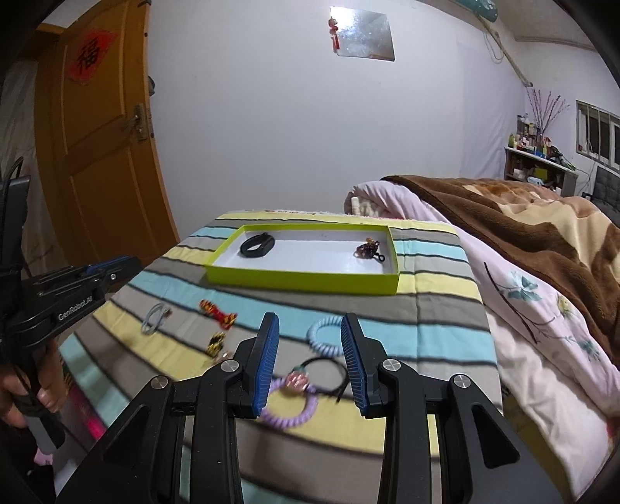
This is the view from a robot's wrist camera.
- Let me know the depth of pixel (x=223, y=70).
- about 95.4 cm
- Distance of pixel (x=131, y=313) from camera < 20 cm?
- no
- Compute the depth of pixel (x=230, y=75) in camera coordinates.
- about 98.1 cm
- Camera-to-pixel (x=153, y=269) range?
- about 39.9 cm
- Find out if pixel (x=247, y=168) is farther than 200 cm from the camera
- no
